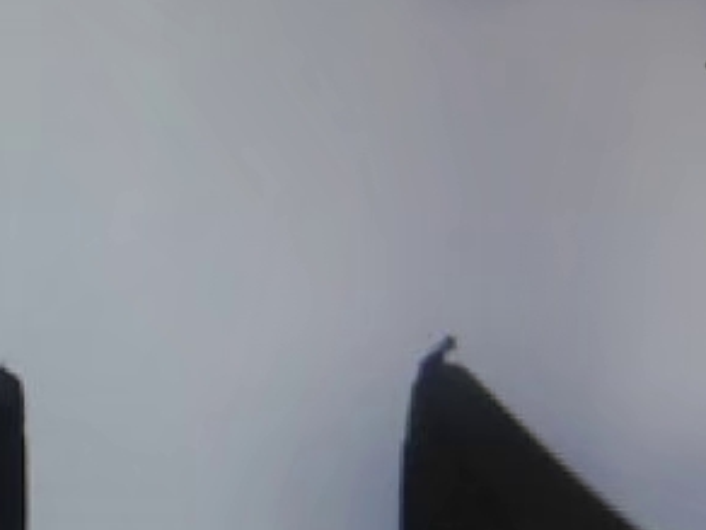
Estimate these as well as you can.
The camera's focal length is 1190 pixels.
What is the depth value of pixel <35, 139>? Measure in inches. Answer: 10.7 inches
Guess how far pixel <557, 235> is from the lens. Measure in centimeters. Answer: 32.3 centimeters
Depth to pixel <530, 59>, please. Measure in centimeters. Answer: 30.8 centimeters
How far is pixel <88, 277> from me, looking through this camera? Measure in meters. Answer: 0.286 meters
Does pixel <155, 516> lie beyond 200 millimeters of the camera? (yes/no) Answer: yes
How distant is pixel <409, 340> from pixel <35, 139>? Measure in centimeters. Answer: 11.1 centimeters
